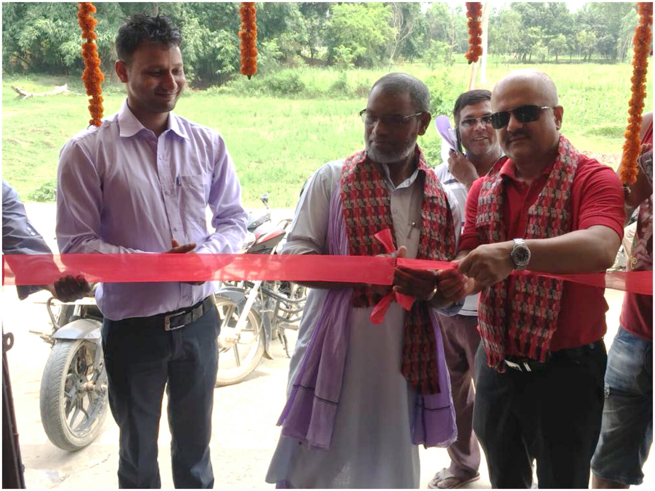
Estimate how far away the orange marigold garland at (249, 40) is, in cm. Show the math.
Edge pixels: (247, 2), (249, 78)
Physical size: about 29.8 cm
Size in the image = sqrt((249 - 247)^2 + (78 - 2)^2) = 76 px
Focal length: about 630 px
Distance from the camera = focal length * physical size / size in the image = 630 * 29.8 / 76 = 247.0 cm
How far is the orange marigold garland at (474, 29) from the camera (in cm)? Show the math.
Edge pixels: (474, 1), (474, 63)
Physical size: about 25.0 cm
Size in the image = 63 - 1 = 62 px
Distance from the camera = focal length * physical size / size in the image = 630 * 25.0 / 62 = 254.0 cm
